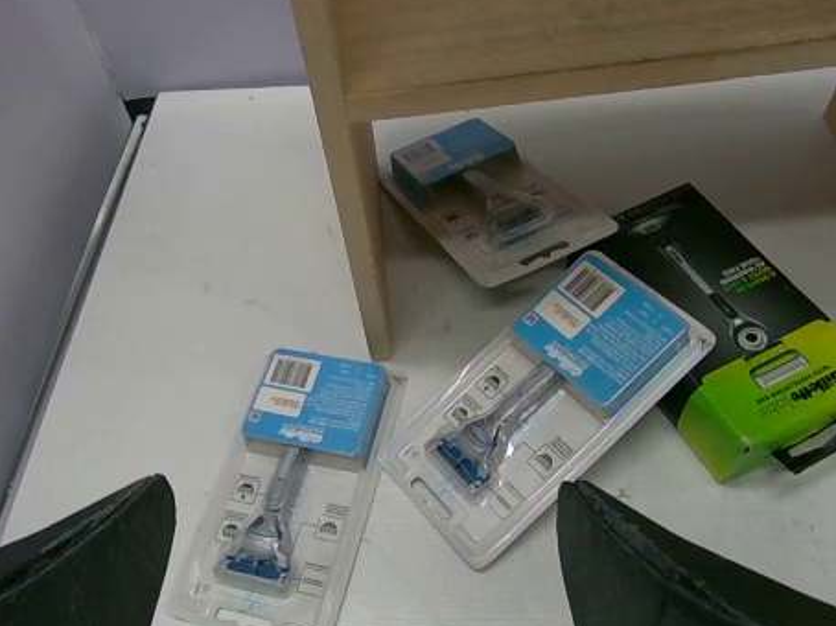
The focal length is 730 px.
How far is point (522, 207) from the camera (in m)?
0.505
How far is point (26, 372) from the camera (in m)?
0.567
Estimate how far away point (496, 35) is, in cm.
34.1
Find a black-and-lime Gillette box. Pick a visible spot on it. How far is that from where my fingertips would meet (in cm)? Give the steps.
Where the fingertips would meet: pixel (367, 491), depth ≈ 14.9 cm
Black-and-lime Gillette box: pixel (783, 380), depth ≈ 41.5 cm
Forward = object depth - fingertip depth = 41.5 - 14.9 = 26.6 cm
Right of the fingertips ≈ 23.1 cm
Down from the fingertips ≈ -3.3 cm
Distance = sqrt(forward^2 + right^2 + down^2) = sqrt(26.6^2 + 23.1^2 + (-3.3)^2) = 35.4 cm
